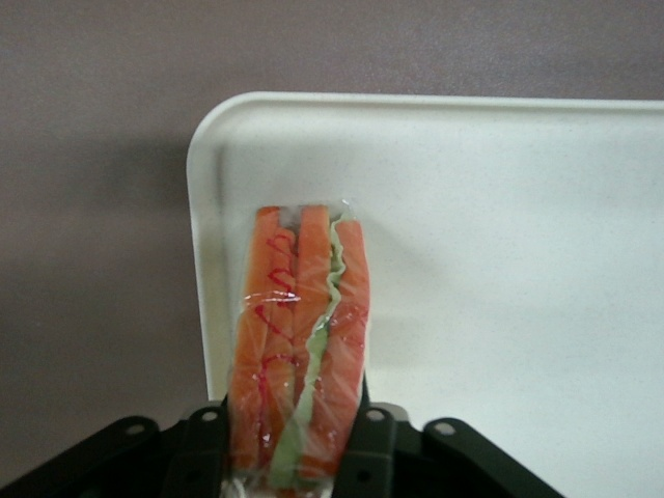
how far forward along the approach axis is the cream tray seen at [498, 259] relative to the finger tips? 0.04 meters
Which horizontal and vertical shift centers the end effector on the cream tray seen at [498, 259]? Right 0.09 meters; up 0.04 meters
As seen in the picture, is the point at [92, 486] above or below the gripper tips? Below
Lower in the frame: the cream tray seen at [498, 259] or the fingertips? The fingertips
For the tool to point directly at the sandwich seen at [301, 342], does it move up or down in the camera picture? Up
